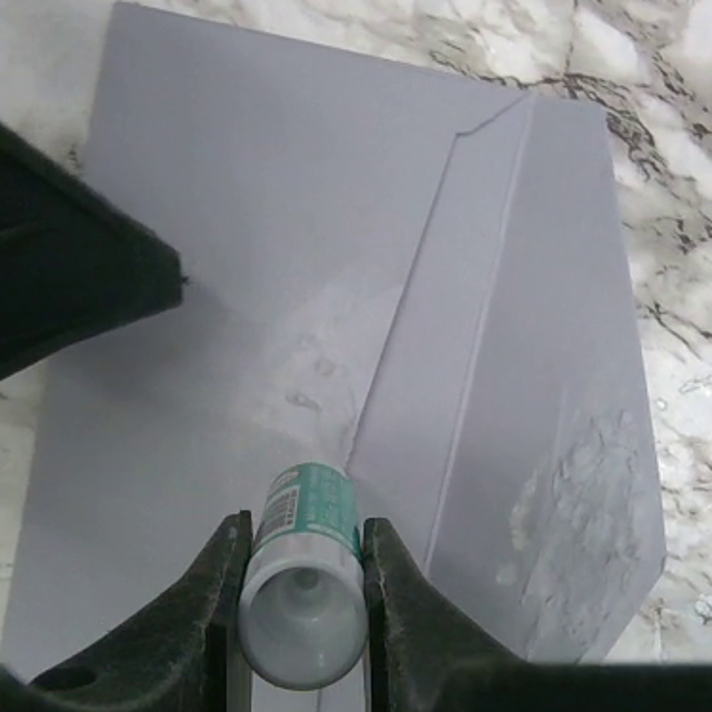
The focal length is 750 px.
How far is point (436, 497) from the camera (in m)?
0.20
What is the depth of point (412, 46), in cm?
19.2
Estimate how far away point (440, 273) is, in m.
0.20
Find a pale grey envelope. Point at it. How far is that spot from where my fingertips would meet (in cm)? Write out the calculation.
Where the fingertips would meet: pixel (319, 537), depth ≈ 14.9 cm
Pale grey envelope: pixel (408, 311), depth ≈ 19.8 cm
Ahead = object depth − fingertip depth = 19.8 − 14.9 = 4.9 cm
Right of the fingertips ≈ 2.2 cm
Down from the fingertips ≈ -5.3 cm
Straight-line distance = √(ahead² + right² + down²) = √(4.9² + 2.2² + (-5.3)²) = 7.5 cm
